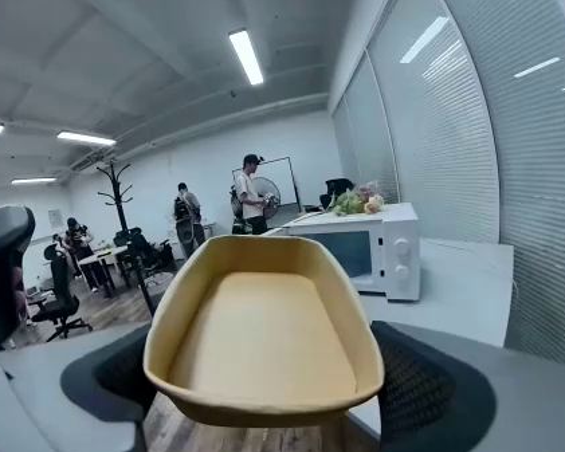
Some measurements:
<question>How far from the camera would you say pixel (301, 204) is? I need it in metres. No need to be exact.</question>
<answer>4.7m</answer>
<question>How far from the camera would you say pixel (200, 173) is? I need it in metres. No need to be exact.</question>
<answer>4.6m</answer>
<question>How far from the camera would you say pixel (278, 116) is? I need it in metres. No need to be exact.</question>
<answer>4.3m</answer>
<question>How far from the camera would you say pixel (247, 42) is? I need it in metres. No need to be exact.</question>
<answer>2.0m</answer>
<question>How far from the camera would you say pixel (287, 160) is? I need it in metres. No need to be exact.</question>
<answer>4.5m</answer>
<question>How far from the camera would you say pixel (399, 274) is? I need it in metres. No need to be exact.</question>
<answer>0.6m</answer>
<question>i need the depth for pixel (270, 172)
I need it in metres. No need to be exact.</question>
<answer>4.6m</answer>
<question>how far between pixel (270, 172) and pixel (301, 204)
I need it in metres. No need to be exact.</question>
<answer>1.0m</answer>
